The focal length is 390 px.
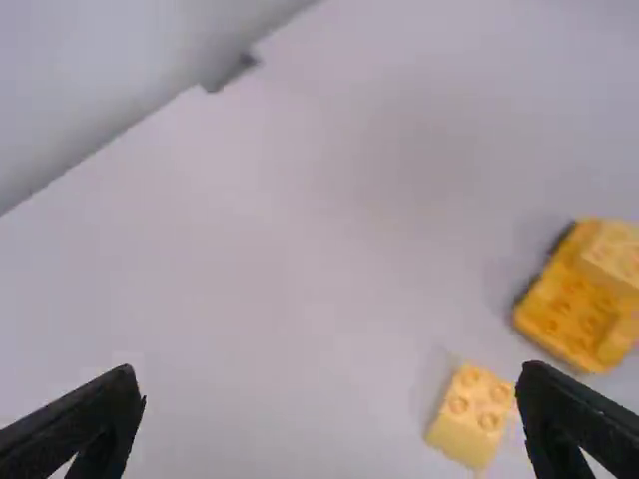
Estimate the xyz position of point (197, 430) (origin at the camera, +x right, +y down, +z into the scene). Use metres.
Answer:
(-0.079, 0.114, 0.235)

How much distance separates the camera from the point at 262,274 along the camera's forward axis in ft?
0.92

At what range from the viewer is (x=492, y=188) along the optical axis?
0.29m

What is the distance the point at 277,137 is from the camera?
345mm

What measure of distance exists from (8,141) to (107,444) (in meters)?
0.36

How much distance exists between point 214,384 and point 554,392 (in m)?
0.21

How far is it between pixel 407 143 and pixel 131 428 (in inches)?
11.40

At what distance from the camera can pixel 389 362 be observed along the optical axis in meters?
0.24

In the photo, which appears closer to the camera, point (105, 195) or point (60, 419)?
point (60, 419)

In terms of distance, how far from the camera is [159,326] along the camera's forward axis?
10.63 inches

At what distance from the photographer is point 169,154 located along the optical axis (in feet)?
1.15

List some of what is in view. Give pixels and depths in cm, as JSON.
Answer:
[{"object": "paler block", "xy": [614, 250], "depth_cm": 22.0}]

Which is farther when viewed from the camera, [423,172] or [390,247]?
[423,172]

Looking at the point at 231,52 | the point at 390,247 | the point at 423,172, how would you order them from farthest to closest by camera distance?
1. the point at 231,52
2. the point at 423,172
3. the point at 390,247

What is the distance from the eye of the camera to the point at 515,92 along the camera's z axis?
1.115 ft

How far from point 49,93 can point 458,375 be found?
0.39m

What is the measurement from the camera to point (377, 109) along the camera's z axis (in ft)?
1.14

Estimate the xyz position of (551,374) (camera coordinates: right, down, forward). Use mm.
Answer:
(47, 28, 82)
